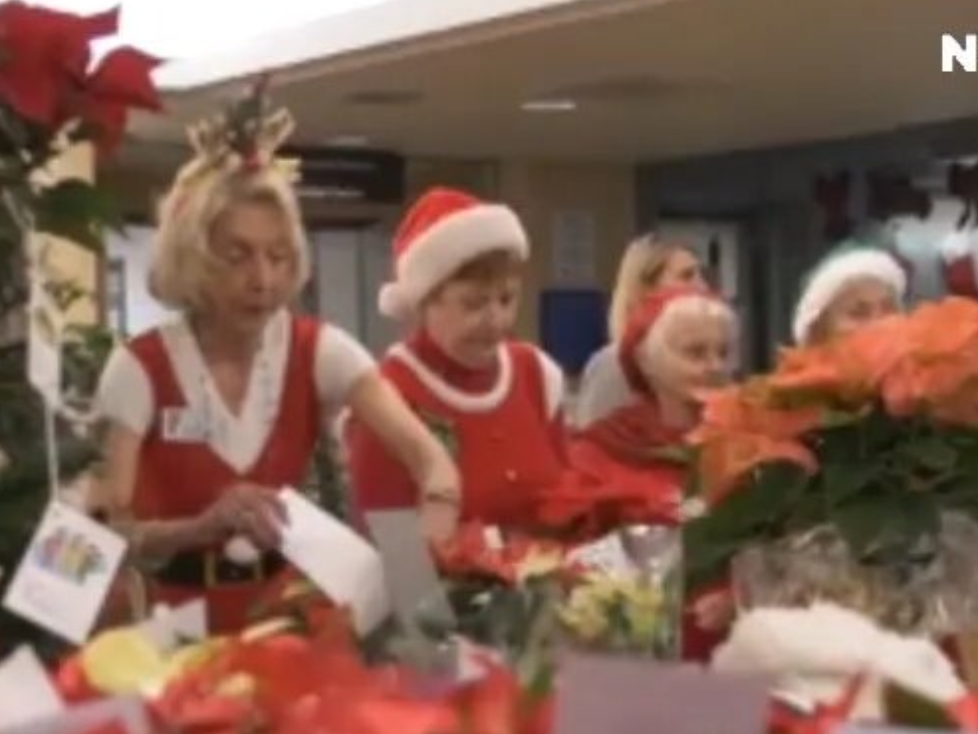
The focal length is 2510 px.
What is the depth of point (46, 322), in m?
2.115
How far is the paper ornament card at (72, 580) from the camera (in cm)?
203.5
